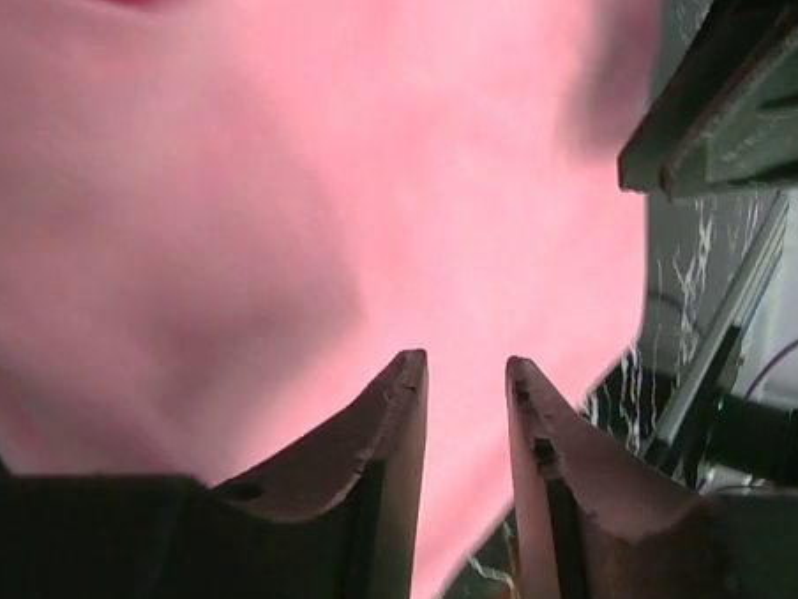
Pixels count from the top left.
How far left or right should I steer the arm to line up with the pink cloth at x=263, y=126? (Unit: cm) Return JSON. Use signs: + is right.
=> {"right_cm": -4.1}
Would the gripper still be short of the pink cloth after advancing 2 cm in the direction it points? Return JSON.
=> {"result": true}
